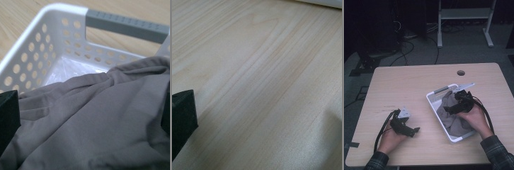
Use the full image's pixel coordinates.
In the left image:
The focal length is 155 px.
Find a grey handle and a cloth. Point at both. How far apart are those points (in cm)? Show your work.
Grey handle: pixel (126, 21), depth ≈ 14.6 cm
Cloth: pixel (95, 117), depth ≈ 14.6 cm
Offset in the image plane ≈ 9.6 cm
Depth offset = 14.6 − 14.6 = 0.0 cm
Total distance = √(offset in the image plane² + depth offset²) = √(9.6² + 0.0²) = 9.6 cm
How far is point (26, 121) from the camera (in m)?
0.165
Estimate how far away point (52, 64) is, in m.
0.216
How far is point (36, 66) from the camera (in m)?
0.176
